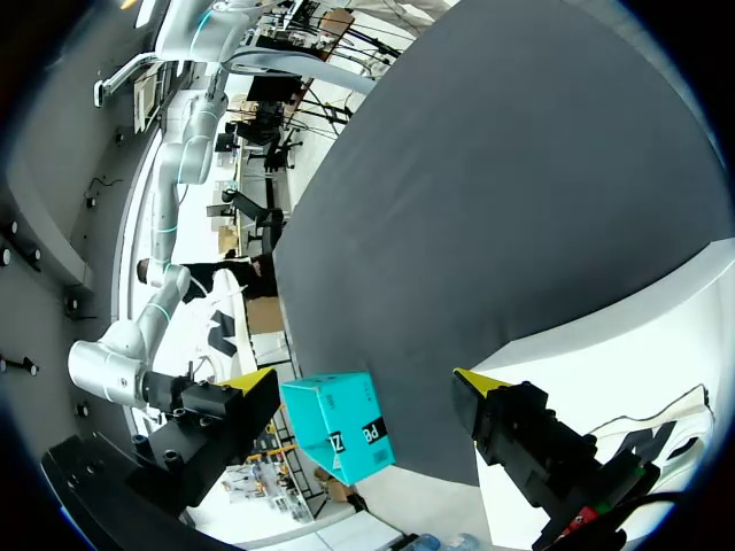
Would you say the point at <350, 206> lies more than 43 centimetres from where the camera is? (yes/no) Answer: Yes
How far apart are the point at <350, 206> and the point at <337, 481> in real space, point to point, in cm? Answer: About 334.4 centimetres apart.
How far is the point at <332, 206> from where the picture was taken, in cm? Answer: Close to 70.7 centimetres.
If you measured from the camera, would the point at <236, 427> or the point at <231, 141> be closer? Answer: The point at <236, 427> sits closer.
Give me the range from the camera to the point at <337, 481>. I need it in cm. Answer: Approximately 236.9 centimetres.
